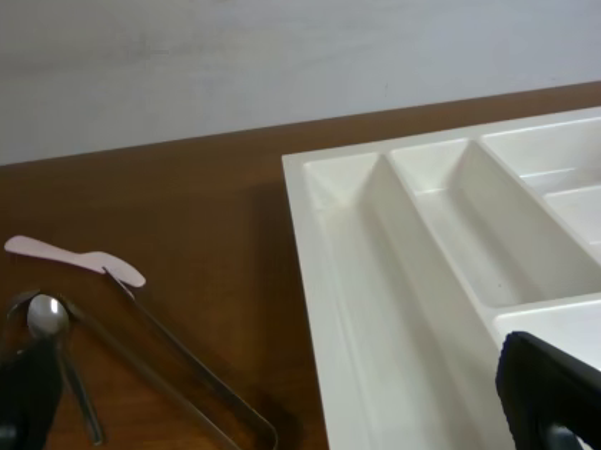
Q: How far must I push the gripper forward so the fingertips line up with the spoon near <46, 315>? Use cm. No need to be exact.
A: 20 cm.
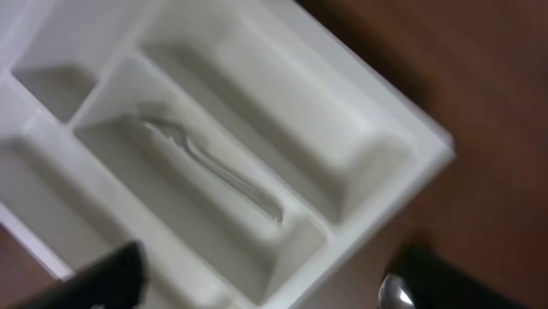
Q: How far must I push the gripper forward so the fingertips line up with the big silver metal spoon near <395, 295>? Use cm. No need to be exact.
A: 12 cm.
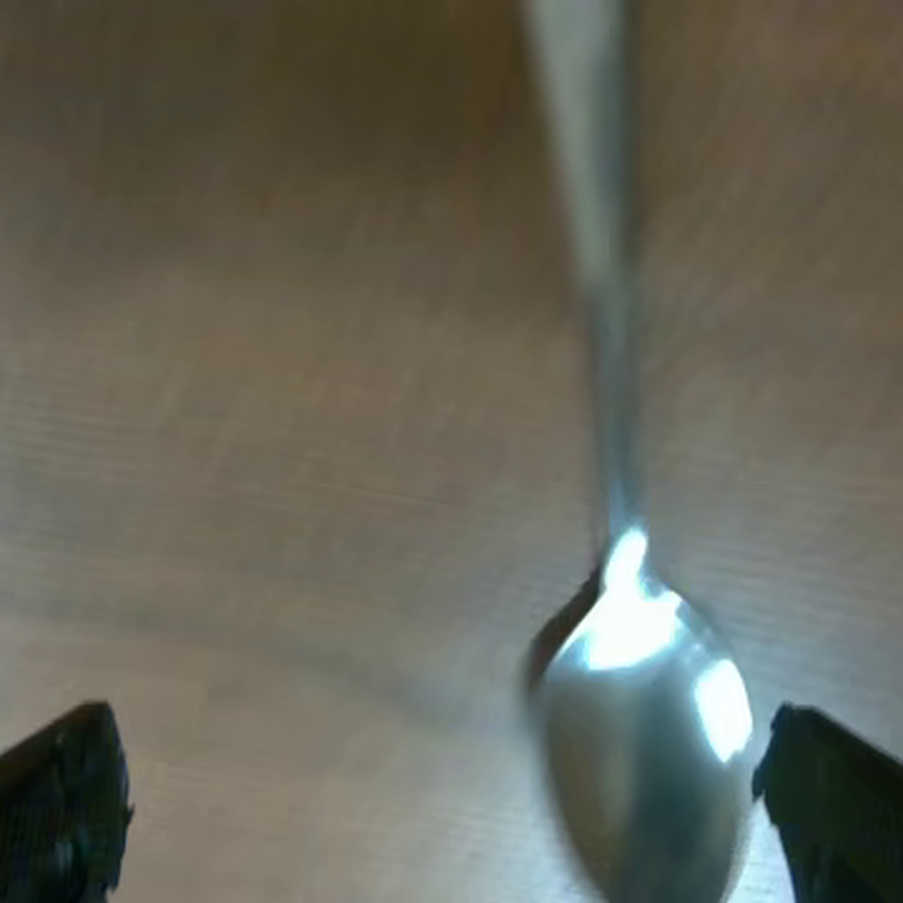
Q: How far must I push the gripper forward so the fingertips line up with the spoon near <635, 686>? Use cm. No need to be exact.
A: 6 cm.
